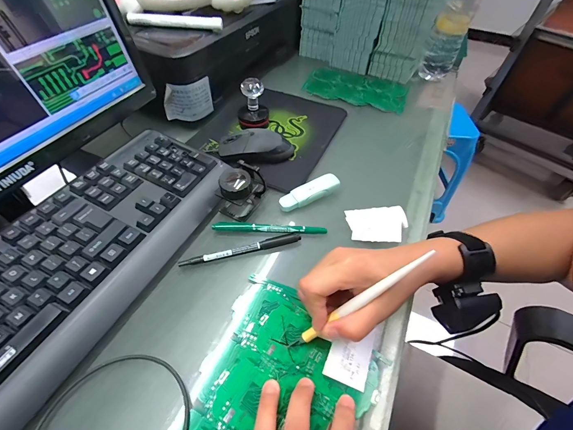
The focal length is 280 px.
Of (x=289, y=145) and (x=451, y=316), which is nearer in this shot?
(x=451, y=316)

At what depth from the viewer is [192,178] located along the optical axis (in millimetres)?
365

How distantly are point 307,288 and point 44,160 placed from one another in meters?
0.33

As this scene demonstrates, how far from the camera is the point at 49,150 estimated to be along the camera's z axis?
317mm

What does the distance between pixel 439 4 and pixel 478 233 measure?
18.42 inches

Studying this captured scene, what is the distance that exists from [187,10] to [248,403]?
0.60m

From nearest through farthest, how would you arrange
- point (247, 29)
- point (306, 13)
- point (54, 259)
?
point (54, 259) < point (247, 29) < point (306, 13)

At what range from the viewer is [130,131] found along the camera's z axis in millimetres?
473

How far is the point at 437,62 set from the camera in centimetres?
61.0

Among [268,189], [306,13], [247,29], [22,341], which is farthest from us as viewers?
[306,13]

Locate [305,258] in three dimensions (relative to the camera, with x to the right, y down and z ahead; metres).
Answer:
(0.022, 0.052, 0.338)

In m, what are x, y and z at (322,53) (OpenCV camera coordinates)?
(0.085, -0.386, 0.672)

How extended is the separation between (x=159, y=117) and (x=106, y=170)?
182 mm

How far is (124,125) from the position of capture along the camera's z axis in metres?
0.47

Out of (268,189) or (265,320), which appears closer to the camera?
(265,320)

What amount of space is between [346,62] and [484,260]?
54.3 centimetres

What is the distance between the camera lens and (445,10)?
1.740ft

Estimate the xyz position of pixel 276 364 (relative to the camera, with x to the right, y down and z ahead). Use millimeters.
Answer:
(-9, 133, 250)

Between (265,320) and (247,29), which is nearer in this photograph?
(265,320)

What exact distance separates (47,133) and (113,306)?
0.21 m

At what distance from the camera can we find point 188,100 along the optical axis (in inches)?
17.72

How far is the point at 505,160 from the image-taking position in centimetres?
169.6

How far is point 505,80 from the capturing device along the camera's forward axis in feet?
3.79
